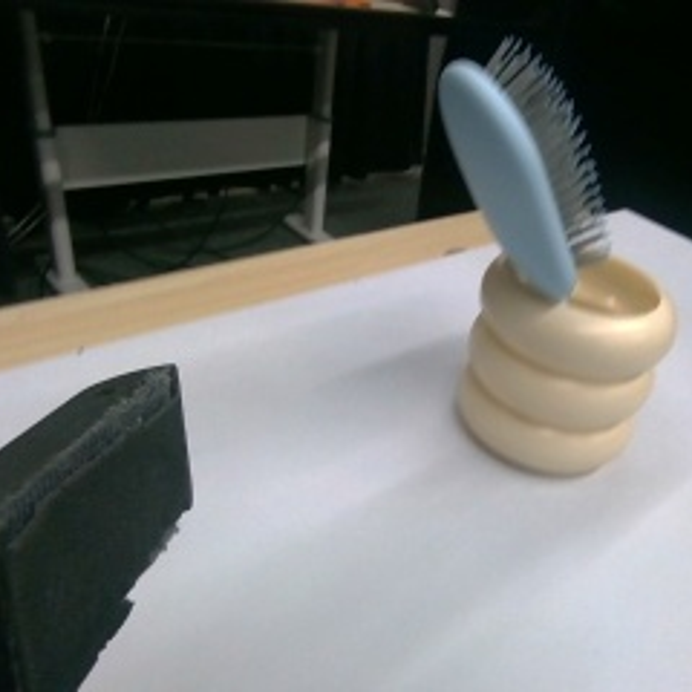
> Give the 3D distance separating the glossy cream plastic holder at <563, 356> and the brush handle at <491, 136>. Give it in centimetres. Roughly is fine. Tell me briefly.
Close to 11 cm.
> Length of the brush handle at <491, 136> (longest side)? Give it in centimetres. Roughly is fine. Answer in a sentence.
It's 11 cm long.
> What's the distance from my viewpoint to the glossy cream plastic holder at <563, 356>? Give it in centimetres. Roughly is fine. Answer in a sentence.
The depth is 29 cm.
